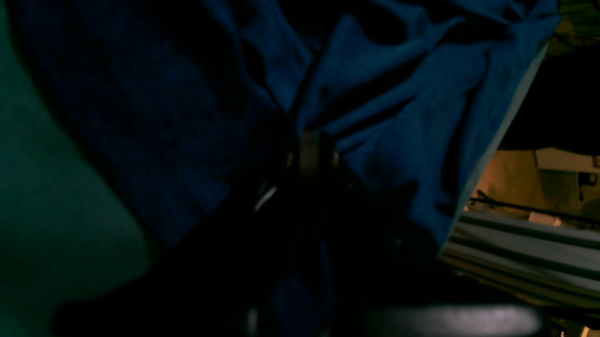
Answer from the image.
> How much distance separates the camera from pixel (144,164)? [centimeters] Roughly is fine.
Approximately 9 cm
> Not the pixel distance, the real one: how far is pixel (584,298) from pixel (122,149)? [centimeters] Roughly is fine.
Approximately 36 cm
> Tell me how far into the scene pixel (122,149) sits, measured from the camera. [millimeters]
Approximately 87 mm
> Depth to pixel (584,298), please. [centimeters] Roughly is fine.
Approximately 22 cm
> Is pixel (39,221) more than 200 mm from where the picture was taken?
No
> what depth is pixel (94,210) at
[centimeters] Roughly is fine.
Approximately 9 cm
